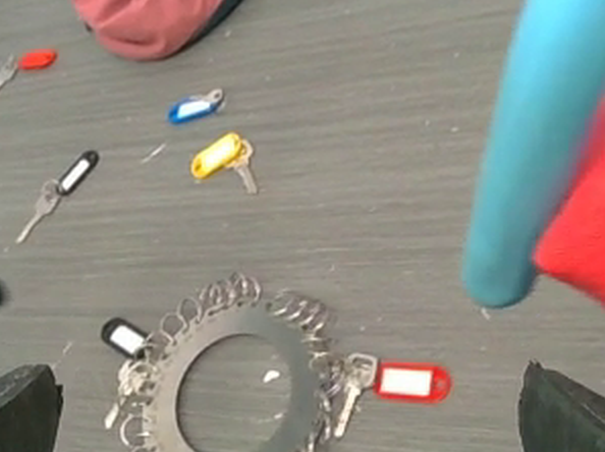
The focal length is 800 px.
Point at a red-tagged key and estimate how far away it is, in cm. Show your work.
Pixel: (400, 381)
Edge pixels: (375, 382), (451, 382)
Span in pixels = 451 − 375 = 76 px
Real span ≈ 4.5 cm
Distance from the camera = focal length × real span / span in pixels = 800 × 4.5 / 76 = 47.4 cm
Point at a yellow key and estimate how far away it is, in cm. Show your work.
Pixel: (229, 147)
Edge pixels: (192, 174), (241, 141)
Span in pixels = √((241 − 192)² + (174 − 141)²) = 59 px
Real span ≈ 4.7 cm
Distance from the camera = focal length × real span / span in pixels = 800 × 4.7 / 59 = 63.7 cm
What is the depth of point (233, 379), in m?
0.533
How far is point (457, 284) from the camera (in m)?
0.488
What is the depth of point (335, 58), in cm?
61.3
